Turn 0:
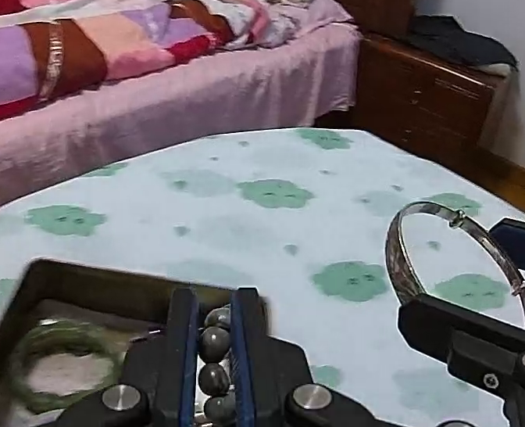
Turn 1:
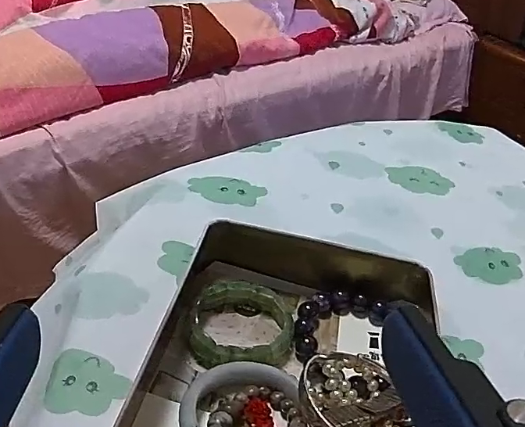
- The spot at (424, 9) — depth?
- I'd estimate 1554 mm.
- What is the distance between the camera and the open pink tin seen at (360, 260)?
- 305 mm.
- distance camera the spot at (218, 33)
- It's 1013 mm away.
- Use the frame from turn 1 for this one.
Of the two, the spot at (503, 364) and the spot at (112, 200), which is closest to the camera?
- It looks like the spot at (503, 364) is nearer.
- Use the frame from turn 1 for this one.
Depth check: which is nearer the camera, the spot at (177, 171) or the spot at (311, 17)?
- The spot at (177, 171) sits closer.
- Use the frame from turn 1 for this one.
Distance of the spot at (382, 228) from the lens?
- Its depth is about 395 mm.
